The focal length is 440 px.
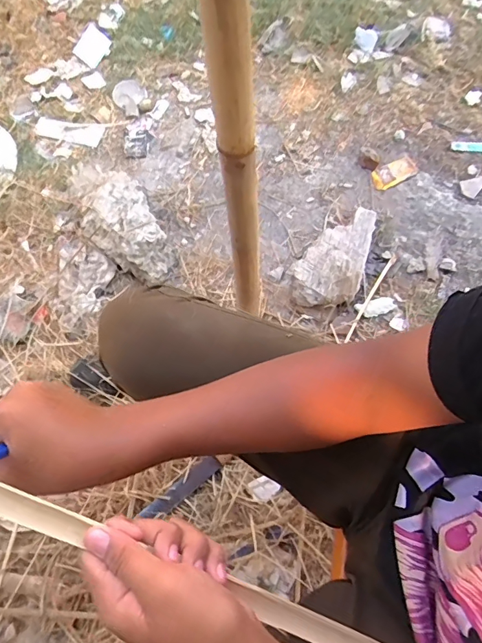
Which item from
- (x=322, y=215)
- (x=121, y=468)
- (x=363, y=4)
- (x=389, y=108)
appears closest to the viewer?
(x=121, y=468)

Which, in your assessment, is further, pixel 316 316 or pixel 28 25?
pixel 28 25

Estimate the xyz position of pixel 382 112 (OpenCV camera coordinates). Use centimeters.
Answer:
(36.7, -54.4, 114.9)

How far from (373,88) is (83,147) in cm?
77.8

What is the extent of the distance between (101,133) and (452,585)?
124.4 centimetres

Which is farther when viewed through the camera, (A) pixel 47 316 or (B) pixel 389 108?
(B) pixel 389 108

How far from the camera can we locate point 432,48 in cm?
118.6

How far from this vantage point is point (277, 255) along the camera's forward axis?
1.00 metres

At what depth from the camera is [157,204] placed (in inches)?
43.22

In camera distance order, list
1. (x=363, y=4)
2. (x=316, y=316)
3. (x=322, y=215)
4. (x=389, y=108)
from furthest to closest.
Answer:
(x=363, y=4) > (x=389, y=108) > (x=322, y=215) > (x=316, y=316)

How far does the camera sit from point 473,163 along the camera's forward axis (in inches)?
41.79

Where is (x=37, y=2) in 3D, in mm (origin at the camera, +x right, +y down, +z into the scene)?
(-632, -993, 1383)

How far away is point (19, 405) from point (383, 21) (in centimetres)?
135.1

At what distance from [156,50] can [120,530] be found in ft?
4.54

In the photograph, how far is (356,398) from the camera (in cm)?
33.6

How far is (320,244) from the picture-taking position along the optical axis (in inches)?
35.41

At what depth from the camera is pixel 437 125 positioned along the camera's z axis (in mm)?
1110

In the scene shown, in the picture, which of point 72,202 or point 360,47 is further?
point 360,47

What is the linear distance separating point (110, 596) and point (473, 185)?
1.09 metres

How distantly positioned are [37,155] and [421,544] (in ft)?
4.01

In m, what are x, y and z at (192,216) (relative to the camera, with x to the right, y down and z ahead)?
(-0.118, -0.256, 1.075)

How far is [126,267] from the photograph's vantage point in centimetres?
97.4

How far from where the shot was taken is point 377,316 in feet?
2.97
